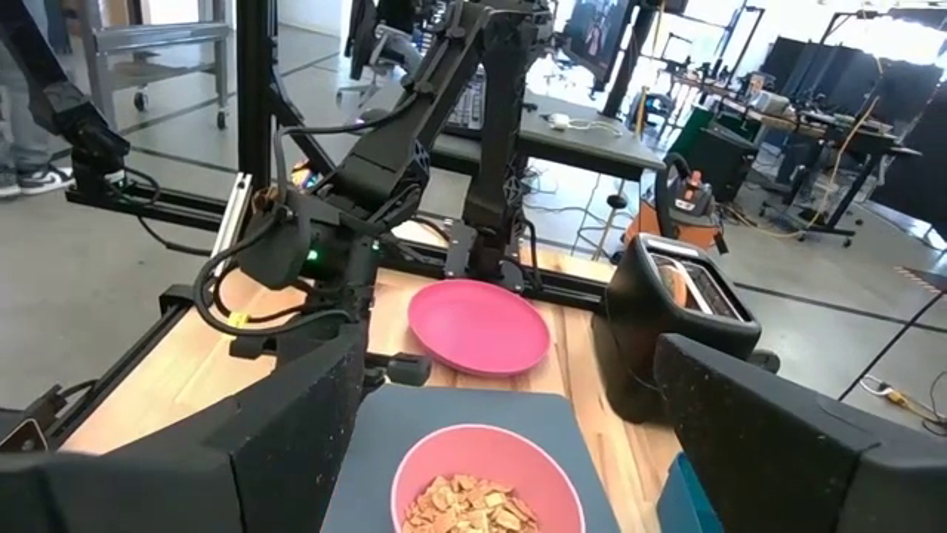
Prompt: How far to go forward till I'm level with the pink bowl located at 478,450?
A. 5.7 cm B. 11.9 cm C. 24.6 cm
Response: C.

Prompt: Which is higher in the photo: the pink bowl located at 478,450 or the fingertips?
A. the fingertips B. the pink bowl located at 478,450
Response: A.

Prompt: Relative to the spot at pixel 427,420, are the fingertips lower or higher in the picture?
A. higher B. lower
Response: A.

